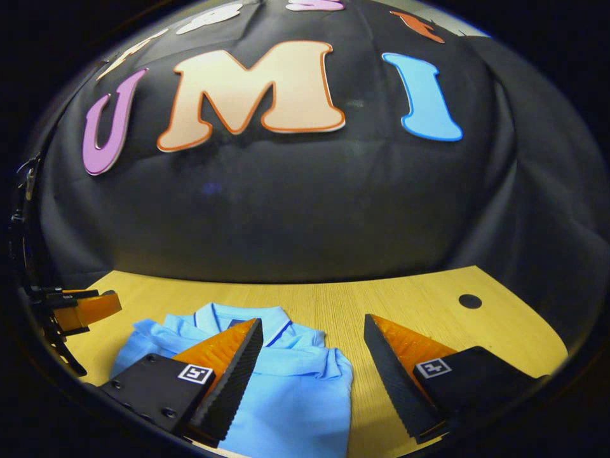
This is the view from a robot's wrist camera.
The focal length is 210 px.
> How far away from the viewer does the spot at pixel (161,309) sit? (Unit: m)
0.303
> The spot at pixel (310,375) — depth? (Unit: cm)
18.9
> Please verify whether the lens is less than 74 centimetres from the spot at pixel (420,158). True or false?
True
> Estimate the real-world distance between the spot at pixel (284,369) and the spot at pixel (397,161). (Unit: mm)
427
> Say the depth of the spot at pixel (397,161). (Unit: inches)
13.4
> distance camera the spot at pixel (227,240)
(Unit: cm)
37.4
